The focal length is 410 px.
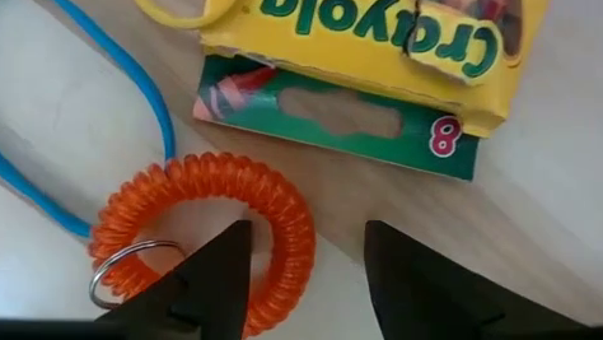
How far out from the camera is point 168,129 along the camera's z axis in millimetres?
98

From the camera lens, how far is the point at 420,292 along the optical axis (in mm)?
76

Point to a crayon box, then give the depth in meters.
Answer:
(389, 29), 0.086 meters

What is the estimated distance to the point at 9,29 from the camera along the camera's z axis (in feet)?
0.299

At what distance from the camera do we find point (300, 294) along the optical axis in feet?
0.348

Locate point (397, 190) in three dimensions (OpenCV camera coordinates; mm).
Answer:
(25, 5, 109)

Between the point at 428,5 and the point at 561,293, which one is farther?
the point at 561,293

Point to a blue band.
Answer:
[28, 96]

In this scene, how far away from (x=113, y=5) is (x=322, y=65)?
0.051 m

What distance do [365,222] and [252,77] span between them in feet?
0.153

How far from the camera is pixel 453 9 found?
8.4 cm

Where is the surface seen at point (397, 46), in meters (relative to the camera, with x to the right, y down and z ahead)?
(0.020, -0.026, 0.088)

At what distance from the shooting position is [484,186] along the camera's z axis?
11.1cm

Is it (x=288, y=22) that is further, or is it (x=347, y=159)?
(x=347, y=159)

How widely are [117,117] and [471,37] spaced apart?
0.082 m

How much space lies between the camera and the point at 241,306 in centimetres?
8.7

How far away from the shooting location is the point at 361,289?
0.116 metres

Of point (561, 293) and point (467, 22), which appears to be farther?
point (561, 293)

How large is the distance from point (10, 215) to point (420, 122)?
0.355ft
